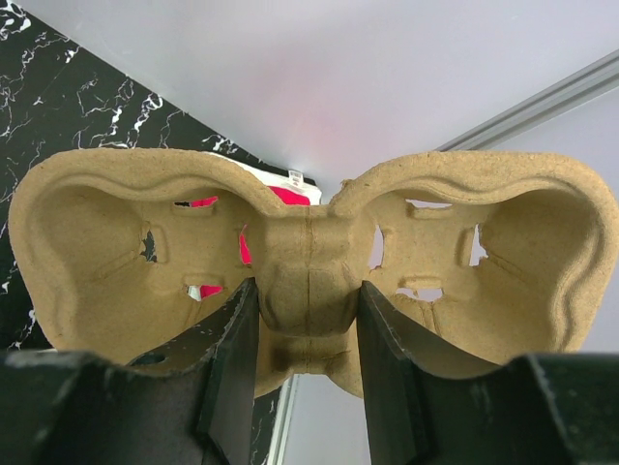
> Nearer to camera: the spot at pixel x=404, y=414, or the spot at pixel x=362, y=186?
The spot at pixel x=404, y=414 is closest.
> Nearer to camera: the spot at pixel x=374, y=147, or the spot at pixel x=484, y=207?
The spot at pixel x=484, y=207 is closest.
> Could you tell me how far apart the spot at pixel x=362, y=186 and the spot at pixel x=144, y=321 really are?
About 0.116 m apart.
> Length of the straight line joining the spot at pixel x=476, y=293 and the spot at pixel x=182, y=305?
approx 0.137 m
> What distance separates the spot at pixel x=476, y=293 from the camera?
Estimated at 0.175 m.
